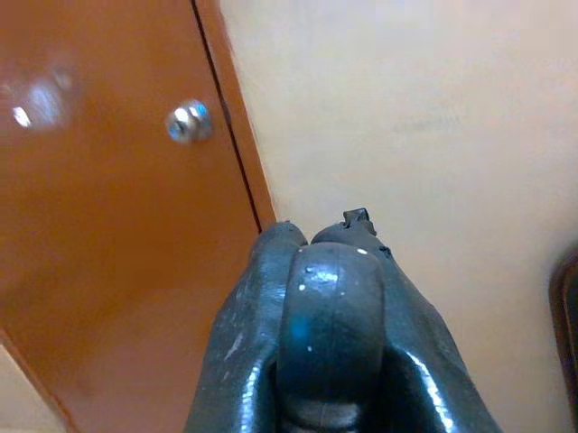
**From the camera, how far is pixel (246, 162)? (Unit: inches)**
23.0 in

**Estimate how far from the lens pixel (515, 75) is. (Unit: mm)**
457 mm

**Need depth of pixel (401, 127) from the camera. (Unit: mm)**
515 mm

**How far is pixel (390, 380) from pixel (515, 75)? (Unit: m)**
0.519 m

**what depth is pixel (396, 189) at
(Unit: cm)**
56.0 cm

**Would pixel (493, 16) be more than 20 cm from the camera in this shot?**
yep

